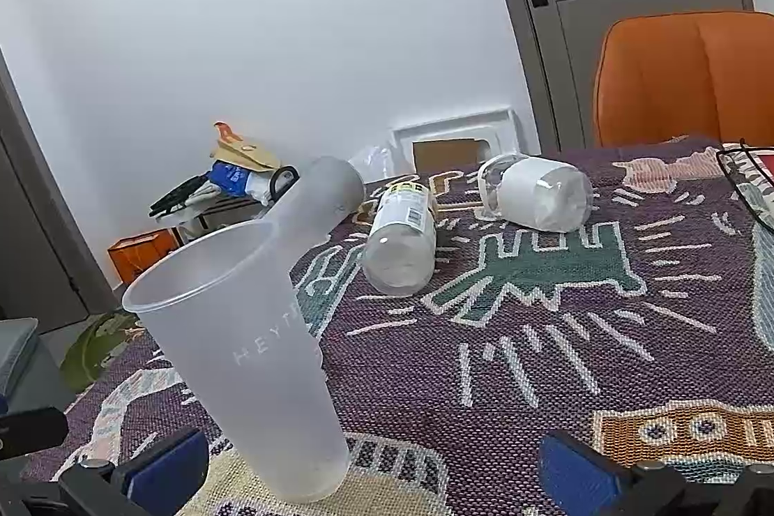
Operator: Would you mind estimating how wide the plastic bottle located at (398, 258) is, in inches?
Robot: 2.2
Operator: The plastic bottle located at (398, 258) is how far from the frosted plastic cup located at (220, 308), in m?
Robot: 0.237
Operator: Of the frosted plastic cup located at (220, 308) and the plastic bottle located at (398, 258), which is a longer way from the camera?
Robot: plastic bottle
